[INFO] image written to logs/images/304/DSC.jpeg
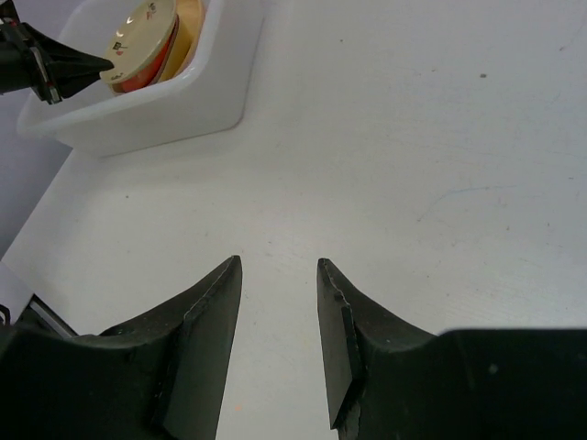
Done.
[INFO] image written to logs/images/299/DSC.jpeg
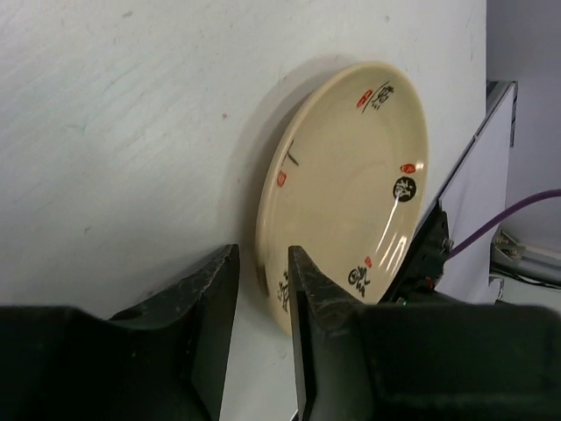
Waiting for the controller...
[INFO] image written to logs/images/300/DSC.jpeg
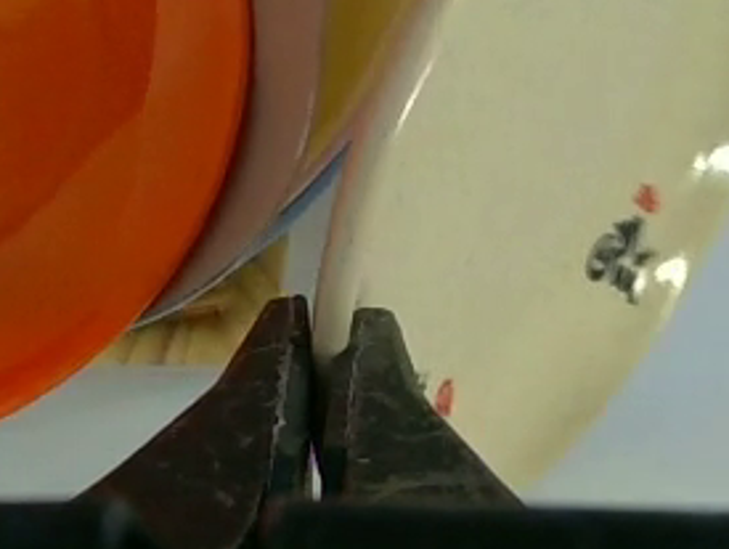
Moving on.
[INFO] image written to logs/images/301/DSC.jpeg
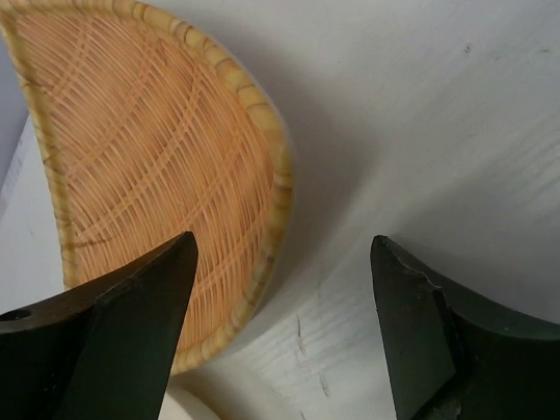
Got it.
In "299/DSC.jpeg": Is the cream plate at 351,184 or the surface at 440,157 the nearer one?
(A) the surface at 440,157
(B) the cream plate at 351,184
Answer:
(B) the cream plate at 351,184
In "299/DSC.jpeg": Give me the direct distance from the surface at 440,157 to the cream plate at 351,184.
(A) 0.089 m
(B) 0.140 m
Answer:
(B) 0.140 m
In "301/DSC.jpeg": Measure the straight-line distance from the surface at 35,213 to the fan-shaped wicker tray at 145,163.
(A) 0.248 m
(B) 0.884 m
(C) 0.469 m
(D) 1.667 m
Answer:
(A) 0.248 m
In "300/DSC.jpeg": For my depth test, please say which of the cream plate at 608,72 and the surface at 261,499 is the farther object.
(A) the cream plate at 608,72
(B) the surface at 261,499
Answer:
(A) the cream plate at 608,72
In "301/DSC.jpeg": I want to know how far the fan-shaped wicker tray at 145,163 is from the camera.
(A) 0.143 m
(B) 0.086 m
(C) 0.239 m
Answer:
(C) 0.239 m
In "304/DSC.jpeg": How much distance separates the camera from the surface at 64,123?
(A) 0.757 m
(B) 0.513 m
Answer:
(B) 0.513 m
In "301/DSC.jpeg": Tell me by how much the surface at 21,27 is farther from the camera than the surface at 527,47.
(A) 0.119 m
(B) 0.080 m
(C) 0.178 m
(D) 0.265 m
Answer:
(A) 0.119 m
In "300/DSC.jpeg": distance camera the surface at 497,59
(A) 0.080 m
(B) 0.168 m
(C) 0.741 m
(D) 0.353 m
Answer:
(B) 0.168 m
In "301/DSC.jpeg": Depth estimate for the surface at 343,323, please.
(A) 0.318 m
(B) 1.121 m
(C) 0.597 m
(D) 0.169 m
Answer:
(D) 0.169 m
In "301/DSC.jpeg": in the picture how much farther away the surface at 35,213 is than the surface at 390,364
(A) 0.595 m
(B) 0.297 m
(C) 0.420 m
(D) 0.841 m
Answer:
(B) 0.297 m
